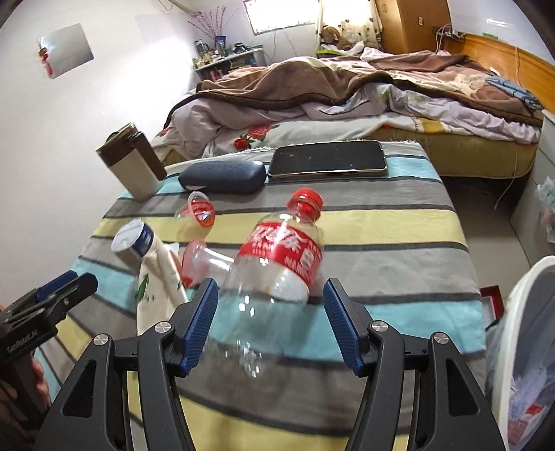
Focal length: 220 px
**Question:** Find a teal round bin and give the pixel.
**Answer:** Not in frame

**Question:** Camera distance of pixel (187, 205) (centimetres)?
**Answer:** 25.2 centimetres

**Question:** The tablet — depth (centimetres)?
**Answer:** 28.2 centimetres

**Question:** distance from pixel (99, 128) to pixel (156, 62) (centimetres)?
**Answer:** 91.3 centimetres

